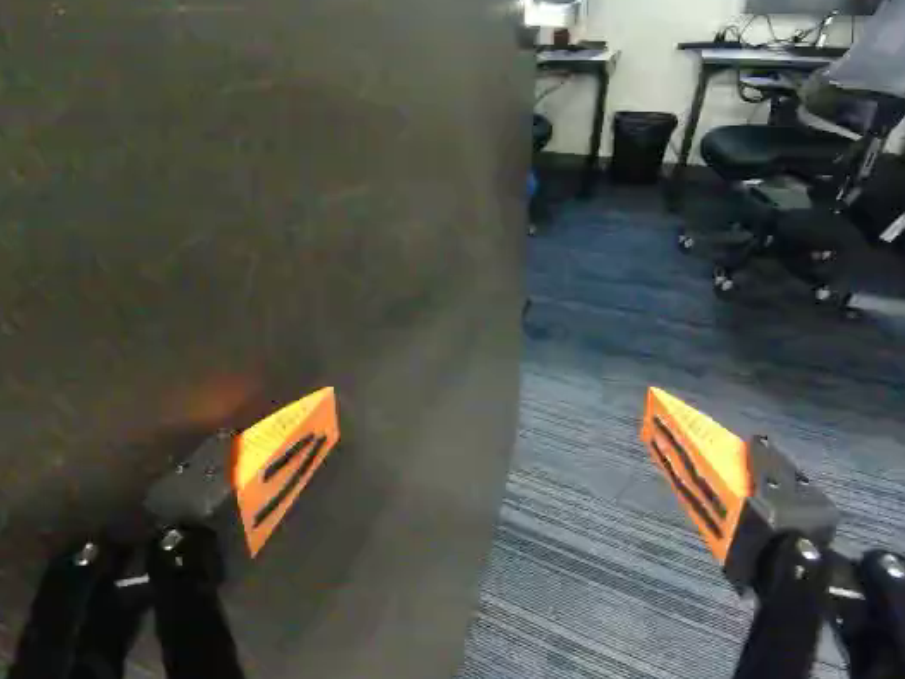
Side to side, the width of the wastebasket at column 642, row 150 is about 32 centimeters.
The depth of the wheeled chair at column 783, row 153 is 144 centimeters.
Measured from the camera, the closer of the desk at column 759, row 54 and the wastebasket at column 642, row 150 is the desk.
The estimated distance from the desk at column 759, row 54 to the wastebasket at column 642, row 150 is 72 centimeters.
